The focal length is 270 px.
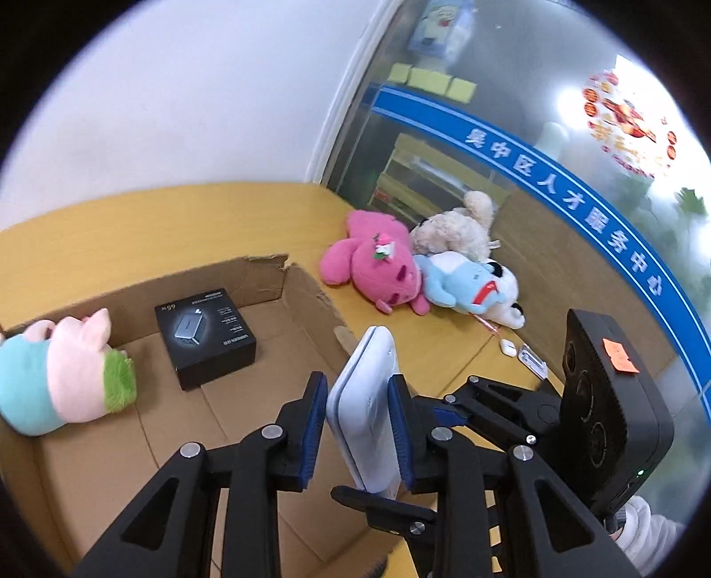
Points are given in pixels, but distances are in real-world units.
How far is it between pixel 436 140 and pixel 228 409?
82.0 centimetres

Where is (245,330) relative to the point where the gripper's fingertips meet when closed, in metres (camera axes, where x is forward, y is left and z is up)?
(0.166, 0.128, 0.008)

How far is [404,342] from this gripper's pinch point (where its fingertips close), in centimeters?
35.1

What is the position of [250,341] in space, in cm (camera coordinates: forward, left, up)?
(29.1, 12.0, -3.9)

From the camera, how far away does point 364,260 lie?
47.3 centimetres

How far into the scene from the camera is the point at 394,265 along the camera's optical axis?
1.494 feet

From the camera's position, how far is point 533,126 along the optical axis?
0.47 m

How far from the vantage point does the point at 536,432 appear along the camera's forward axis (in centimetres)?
12.2

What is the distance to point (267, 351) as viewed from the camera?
34.2cm

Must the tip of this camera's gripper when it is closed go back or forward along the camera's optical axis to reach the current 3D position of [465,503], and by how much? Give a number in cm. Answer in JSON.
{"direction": "back", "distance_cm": 8.1}

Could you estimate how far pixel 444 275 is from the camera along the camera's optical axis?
536mm

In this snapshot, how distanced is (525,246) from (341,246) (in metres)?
0.47

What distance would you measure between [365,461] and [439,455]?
5.6 cm

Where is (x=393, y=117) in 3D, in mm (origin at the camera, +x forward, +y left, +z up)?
(730, -120, 618)

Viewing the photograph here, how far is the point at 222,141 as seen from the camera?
1.925 feet

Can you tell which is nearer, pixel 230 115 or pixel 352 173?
pixel 230 115

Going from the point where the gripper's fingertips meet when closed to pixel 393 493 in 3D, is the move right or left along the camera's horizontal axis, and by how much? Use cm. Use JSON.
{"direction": "right", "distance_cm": 2.2}

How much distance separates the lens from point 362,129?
32.06 inches

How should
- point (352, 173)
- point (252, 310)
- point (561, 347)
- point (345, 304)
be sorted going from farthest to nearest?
point (352, 173)
point (561, 347)
point (345, 304)
point (252, 310)

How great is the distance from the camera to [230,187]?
67.5cm

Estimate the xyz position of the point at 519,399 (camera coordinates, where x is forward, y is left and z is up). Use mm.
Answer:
(161, -115, -65)

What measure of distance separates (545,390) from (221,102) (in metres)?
1.05

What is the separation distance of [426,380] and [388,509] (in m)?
0.32

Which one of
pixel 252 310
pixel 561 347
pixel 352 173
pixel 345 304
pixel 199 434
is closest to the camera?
pixel 199 434

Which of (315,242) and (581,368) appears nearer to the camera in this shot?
(581,368)

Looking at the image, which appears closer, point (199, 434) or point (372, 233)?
point (199, 434)

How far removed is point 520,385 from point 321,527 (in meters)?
0.49
